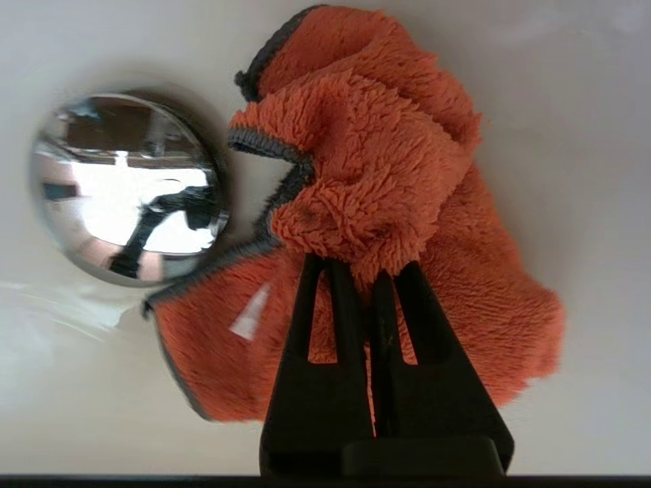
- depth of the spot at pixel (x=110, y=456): 20.5 cm
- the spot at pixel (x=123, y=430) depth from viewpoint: 20.2 cm
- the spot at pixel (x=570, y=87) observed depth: 14.0 cm
